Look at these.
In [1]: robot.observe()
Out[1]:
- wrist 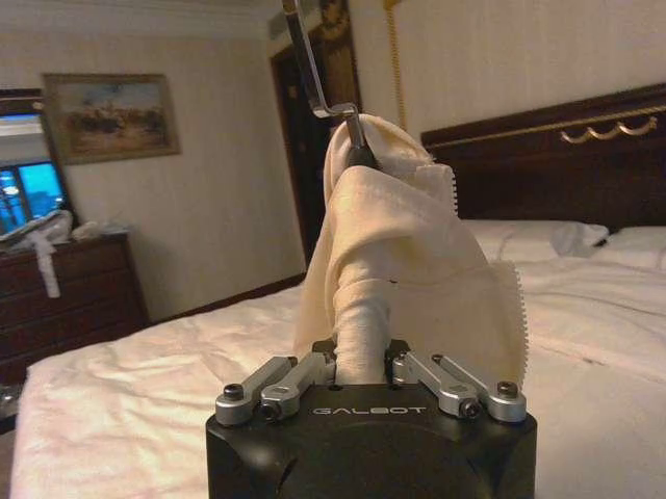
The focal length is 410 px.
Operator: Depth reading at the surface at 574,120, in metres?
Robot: 1.77 meters
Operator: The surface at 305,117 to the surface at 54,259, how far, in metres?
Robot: 2.32 meters
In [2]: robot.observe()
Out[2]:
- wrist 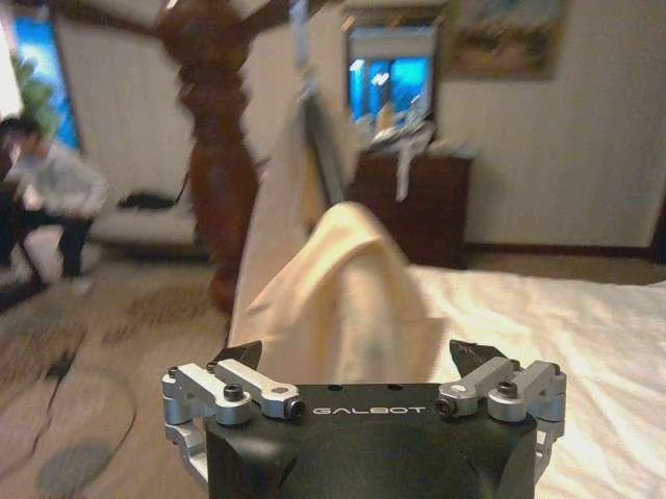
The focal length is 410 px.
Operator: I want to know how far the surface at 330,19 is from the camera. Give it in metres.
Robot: 3.08 meters
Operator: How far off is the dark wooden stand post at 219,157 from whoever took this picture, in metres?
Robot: 0.42 meters
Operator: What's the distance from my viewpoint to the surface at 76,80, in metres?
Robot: 3.52 meters
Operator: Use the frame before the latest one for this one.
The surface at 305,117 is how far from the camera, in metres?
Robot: 3.77 meters
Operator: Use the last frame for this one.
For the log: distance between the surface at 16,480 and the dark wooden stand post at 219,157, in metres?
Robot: 1.75 meters
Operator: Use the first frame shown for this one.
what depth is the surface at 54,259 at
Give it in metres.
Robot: 2.51 meters
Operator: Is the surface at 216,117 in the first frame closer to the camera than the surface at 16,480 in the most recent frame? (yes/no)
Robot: no
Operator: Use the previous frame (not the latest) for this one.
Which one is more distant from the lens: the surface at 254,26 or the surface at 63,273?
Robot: the surface at 254,26
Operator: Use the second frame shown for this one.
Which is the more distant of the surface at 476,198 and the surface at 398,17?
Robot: the surface at 476,198
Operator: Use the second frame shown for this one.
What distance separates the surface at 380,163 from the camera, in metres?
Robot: 2.95 meters
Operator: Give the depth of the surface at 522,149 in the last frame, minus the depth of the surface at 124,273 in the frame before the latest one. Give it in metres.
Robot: 0.53 meters
